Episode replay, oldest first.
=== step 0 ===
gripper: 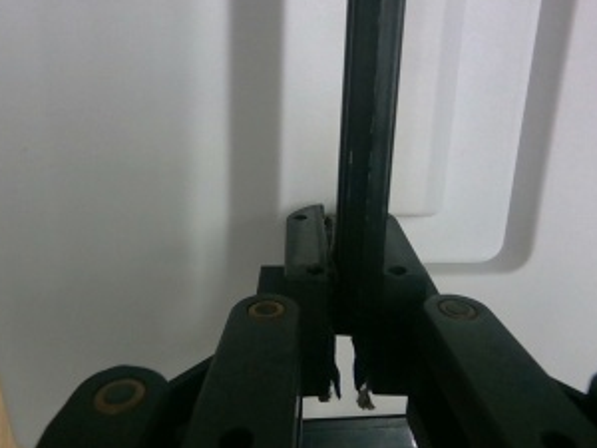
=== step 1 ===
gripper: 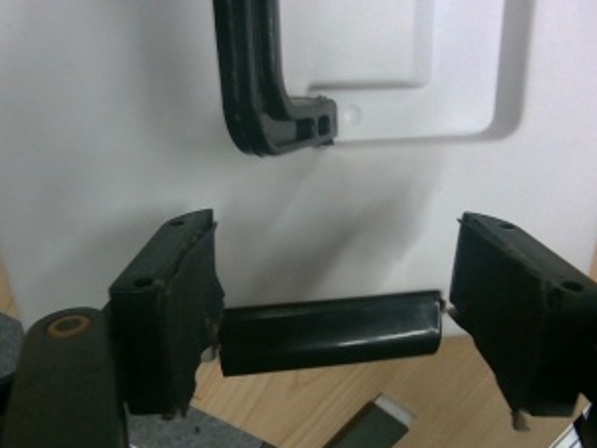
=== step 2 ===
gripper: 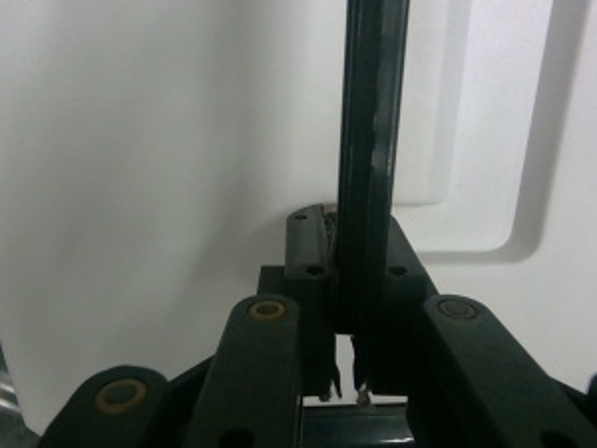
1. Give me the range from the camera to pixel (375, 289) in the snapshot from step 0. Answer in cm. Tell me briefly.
Pixel (375, 289) in the snapshot from step 0 sits about 8.2 cm away.
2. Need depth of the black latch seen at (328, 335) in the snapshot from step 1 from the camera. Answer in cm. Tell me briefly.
Depth: 12.8 cm.
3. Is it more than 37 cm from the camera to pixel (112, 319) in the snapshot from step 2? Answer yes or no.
no
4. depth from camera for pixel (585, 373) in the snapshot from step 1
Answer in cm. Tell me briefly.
The depth is 7.2 cm.
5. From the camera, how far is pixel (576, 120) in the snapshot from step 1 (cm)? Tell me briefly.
It's about 12.4 cm away.
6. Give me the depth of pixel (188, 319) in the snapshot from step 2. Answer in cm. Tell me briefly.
Depth: 18.1 cm.
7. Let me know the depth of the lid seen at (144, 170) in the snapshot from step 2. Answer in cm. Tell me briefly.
The camera is 16.5 cm from the lid seen at (144, 170) in the snapshot from step 2.
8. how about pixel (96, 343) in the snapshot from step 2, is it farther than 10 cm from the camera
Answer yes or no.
yes
